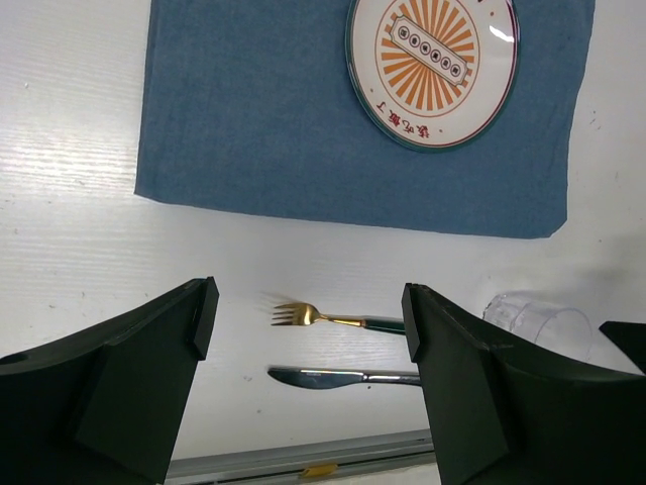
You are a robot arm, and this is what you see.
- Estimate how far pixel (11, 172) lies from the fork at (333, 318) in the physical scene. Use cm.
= 31.4
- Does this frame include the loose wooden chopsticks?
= no
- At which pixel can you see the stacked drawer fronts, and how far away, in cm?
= no stacked drawer fronts in view
